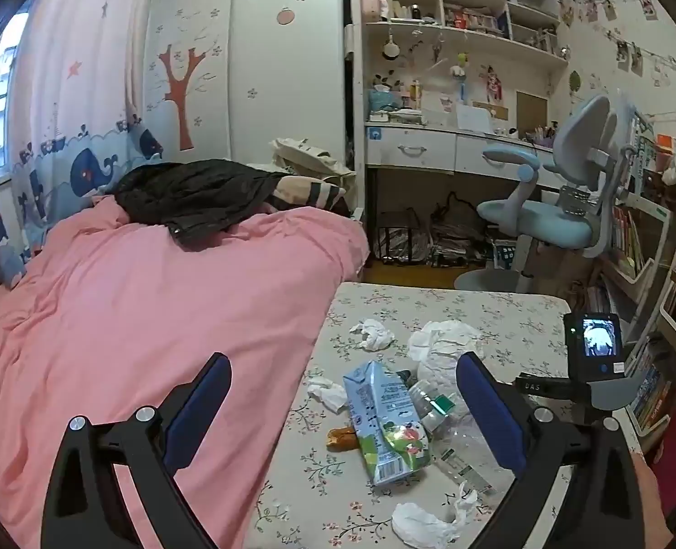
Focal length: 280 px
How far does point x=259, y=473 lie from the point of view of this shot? 0.222m.
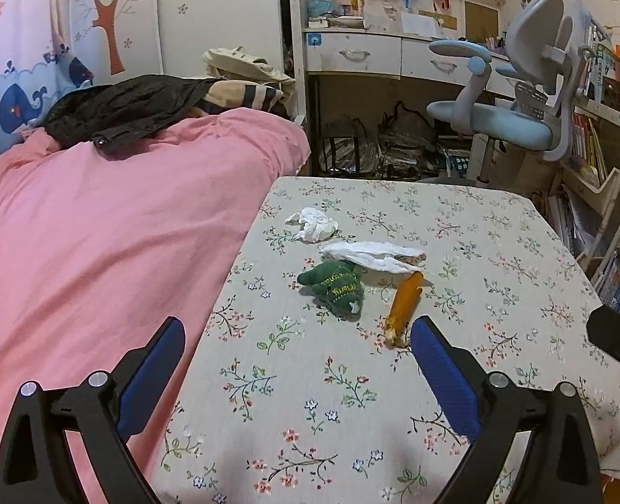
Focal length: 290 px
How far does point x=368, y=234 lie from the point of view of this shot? 0.366m.
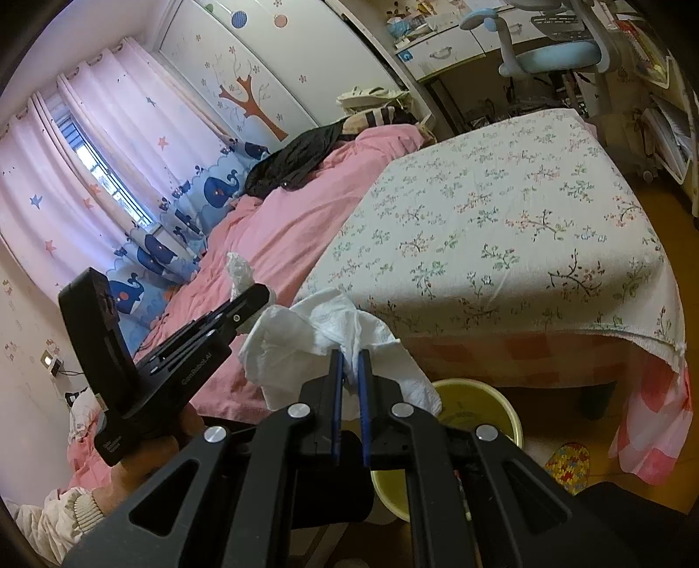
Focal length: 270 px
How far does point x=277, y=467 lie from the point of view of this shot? 0.053m.
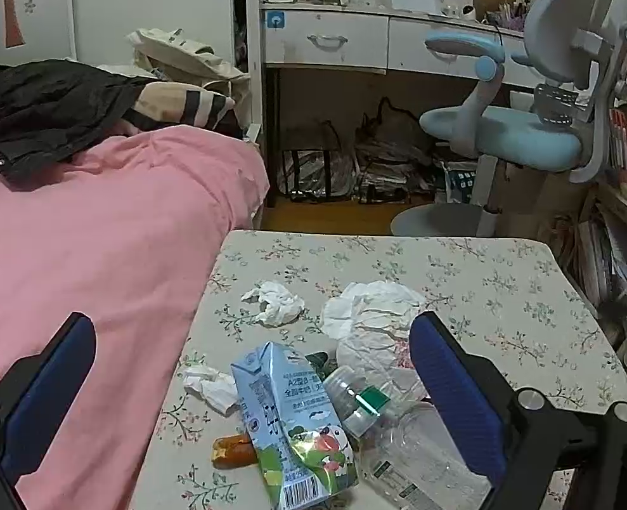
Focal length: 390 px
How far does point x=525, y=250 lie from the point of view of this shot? 0.551m.
